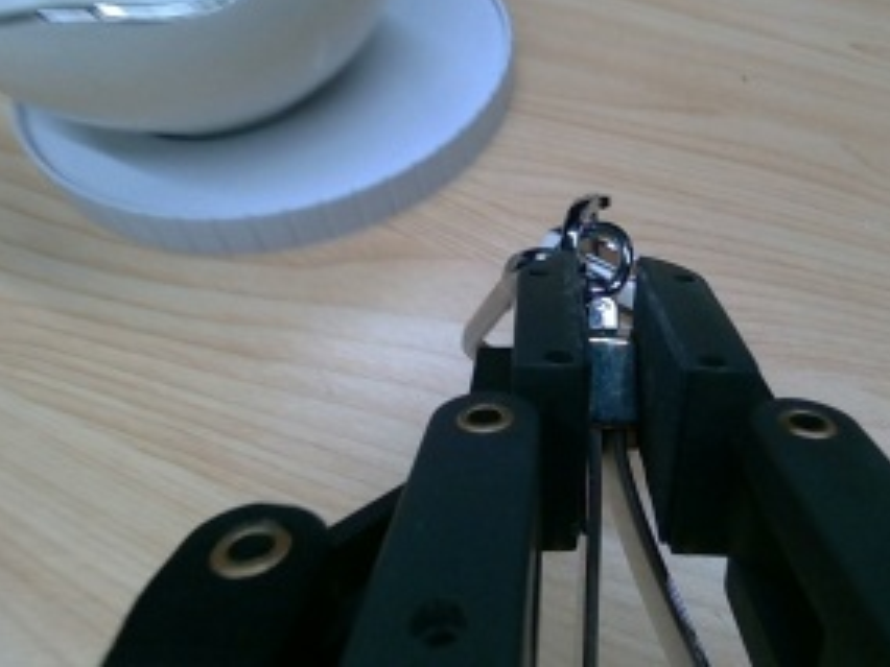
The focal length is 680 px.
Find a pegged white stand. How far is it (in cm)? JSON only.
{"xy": [280, 186], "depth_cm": 20.0}
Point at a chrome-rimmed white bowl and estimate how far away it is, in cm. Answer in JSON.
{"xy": [151, 23], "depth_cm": 15.5}
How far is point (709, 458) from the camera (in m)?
0.079
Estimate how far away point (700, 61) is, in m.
0.261
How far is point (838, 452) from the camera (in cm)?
6.7
